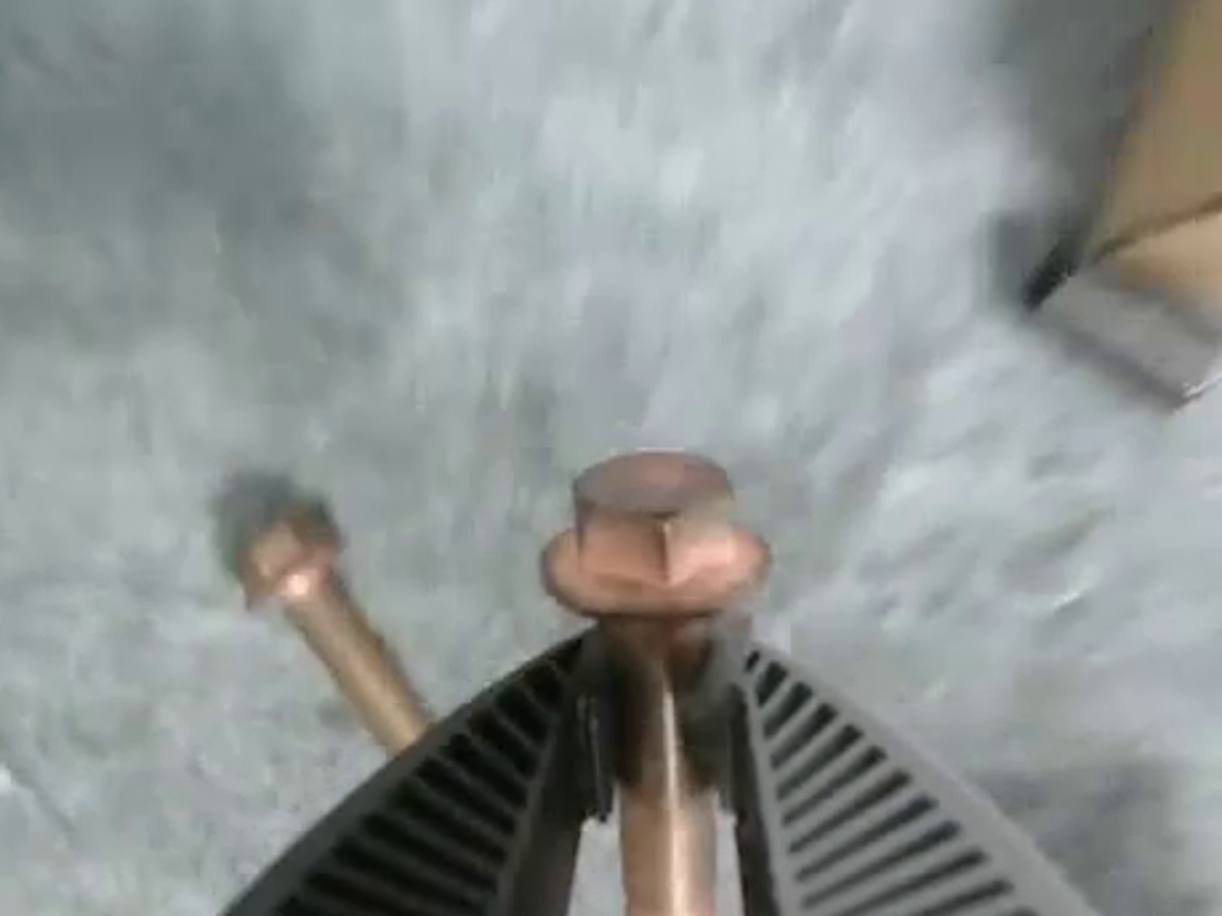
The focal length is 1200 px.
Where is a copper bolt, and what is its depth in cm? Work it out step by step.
Position in the image: (291, 555)
Edge pixels: (272, 524), (381, 743)
Span in pixels = √((381 - 272)² + (743 - 524)²) = 245 px
True span ≈ 4.2 cm
Distance from the camera = focal length · true span / span in pixels = 1200 · 4.2 / 245 = 20.6 cm
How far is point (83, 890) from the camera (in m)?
0.207
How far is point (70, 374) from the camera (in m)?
0.202
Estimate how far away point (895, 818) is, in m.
0.094
